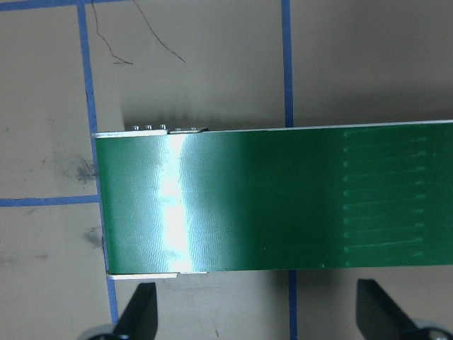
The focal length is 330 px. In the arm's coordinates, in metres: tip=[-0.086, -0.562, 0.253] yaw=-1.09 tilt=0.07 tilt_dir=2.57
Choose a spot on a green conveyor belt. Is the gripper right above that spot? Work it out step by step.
Green conveyor belt: at (356, 196)
Going straight down, the gripper lands at: (250, 201)
Gap right in the image ≈ 0.111 m
Gap up in the image ≈ 0.005 m
Image right, in the arm's axes = (cos(yaw), sin(yaw)) = (cos(-1.09), sin(-1.09)) = (0.462, -0.887)
Image up, in the arm's axes = (-sin(yaw), cos(yaw)) = (0.887, 0.462)
Move = gap right × image right + gap up × image up = 0.111 × (0.462, -0.887) + 0.005 × (0.887, 0.462) = (0.056, -0.096) m
Goal = tip + move = (-0.086, -0.562) + (0.056, -0.096) = (-0.030, -0.658) m
Length of the move = √(0.056² + (-0.096)²) = 0.111 m
Lined up (within 0.02 m)? 0.111 ≥ 0.02, so no
